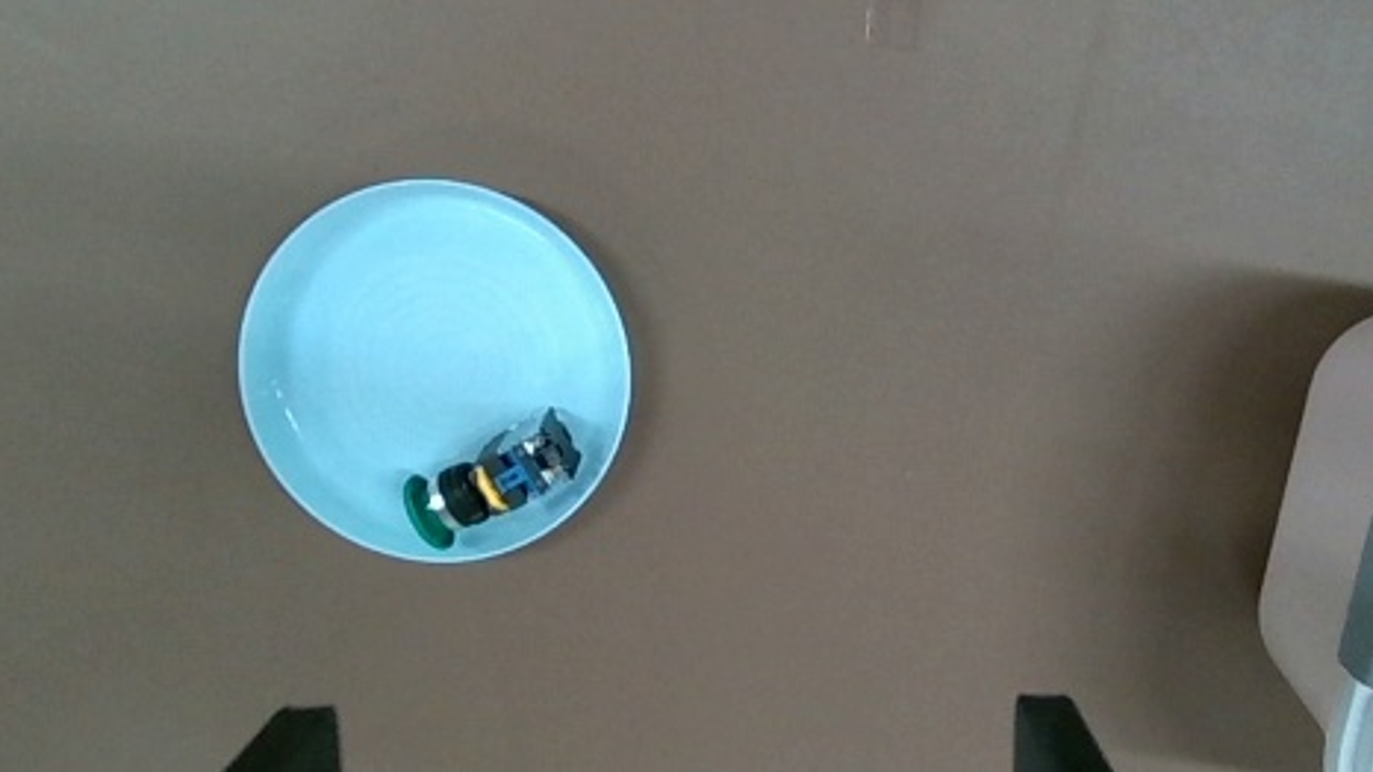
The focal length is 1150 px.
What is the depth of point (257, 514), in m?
0.572
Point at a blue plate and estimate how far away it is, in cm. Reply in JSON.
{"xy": [425, 316], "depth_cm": 55.2}
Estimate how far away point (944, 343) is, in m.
0.556
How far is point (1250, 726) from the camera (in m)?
0.588
